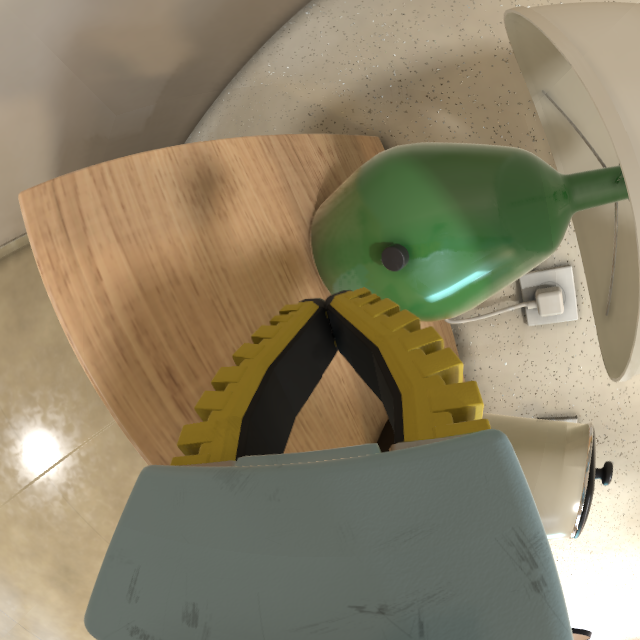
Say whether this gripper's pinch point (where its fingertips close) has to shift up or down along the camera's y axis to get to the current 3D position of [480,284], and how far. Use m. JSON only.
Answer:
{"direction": "up", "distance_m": 0.026}

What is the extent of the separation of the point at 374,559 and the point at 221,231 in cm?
20.8

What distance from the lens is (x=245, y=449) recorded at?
0.239ft

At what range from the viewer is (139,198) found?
15.8 centimetres

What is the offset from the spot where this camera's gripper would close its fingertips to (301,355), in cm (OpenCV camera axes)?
(-1.3, 1.2, -2.5)

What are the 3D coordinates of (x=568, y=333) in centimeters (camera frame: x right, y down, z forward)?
(37.6, 2.0, 34.9)

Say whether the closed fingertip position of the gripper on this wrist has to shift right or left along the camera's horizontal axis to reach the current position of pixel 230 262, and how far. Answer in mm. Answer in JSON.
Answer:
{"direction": "left", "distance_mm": 68}

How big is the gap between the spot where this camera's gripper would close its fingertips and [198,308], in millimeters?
94

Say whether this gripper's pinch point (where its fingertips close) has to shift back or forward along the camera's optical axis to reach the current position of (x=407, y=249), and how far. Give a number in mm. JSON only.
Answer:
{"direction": "forward", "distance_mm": 39}

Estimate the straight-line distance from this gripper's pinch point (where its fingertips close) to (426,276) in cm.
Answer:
8.2

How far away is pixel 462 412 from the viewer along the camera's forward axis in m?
0.063

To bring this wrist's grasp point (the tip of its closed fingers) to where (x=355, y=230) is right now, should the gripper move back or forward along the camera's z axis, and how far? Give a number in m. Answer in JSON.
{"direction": "forward", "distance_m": 0.060}

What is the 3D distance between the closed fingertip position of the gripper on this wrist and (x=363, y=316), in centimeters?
3.3

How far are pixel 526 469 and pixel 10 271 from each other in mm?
1154

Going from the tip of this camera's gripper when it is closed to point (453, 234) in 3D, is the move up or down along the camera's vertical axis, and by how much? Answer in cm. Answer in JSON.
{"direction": "up", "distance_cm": 5.4}

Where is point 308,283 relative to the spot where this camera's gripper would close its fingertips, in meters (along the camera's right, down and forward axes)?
(-0.015, -0.033, 0.113)

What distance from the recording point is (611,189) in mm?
119

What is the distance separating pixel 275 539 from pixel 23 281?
101.0 centimetres

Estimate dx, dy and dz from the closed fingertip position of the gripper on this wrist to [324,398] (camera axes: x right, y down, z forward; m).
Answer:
(-0.002, 0.065, 0.110)

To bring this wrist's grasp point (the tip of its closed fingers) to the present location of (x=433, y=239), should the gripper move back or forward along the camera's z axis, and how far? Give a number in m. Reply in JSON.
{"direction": "forward", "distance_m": 0.030}
